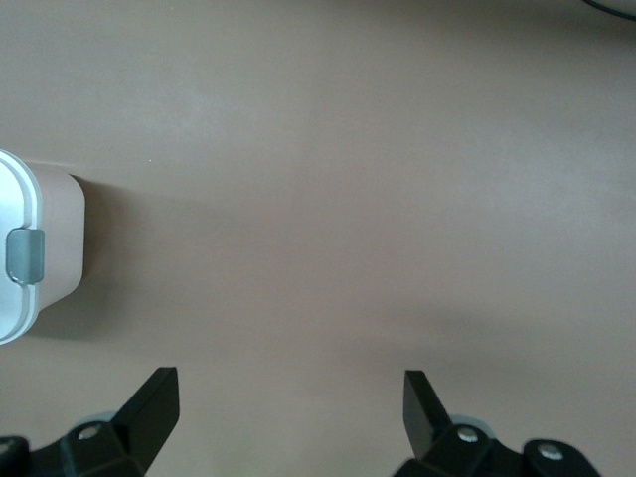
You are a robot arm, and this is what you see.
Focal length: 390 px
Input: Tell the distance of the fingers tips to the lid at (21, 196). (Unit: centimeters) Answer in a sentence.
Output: The distance separating the lid at (21, 196) from the fingertips is 43.9 centimeters.
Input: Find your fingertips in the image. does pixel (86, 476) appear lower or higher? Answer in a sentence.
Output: Pixel (86, 476) is lower in the image.
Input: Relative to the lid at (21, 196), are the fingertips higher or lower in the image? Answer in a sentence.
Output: The fingertips are lower in the image.
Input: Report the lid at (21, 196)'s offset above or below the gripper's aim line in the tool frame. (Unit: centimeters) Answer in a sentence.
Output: In the gripper frame, the vertical correction needed to align with the lid at (21, 196) is 7.8 centimeters up.
